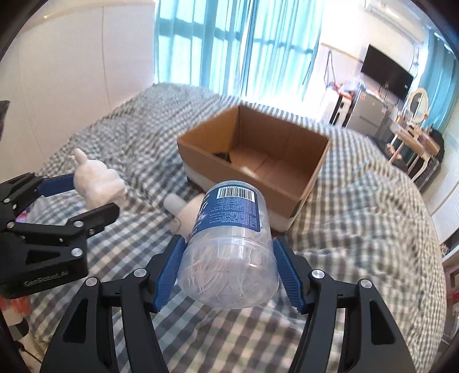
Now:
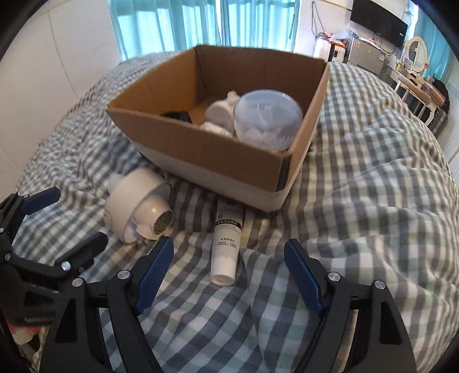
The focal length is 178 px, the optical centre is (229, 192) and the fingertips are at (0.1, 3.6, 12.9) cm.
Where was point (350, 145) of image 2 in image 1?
[335, 197]
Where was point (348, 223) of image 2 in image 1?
[326, 242]
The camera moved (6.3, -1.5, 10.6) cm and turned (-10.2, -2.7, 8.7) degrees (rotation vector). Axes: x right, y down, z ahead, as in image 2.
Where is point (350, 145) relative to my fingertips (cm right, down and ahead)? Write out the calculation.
In image 1: (335, 197)
Lens distortion: too large to triangulate
Depth ~ 18.3 cm
Right of the camera ~ 15.6 cm
Down from the camera ~ -6.1 cm
Offset = (right, down, depth) - fingertips = (15.6, -6.1, 18.3) - (0.1, 3.6, 12.9) = (15.5, -9.7, 5.4) cm
Between the fingers? no
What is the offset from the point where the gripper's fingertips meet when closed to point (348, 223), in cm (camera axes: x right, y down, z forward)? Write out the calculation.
In image 1: (326, 242)
Lens distortion: too large to triangulate
Depth ~ 11.7 cm
Right of the camera ~ 9.5 cm
Down from the camera ~ 2.5 cm
Offset = (right, down, depth) - fingertips = (9.5, 2.5, 11.7) - (0.1, 3.6, 12.9) = (9.4, -1.1, -1.2) cm
Between the fingers? no
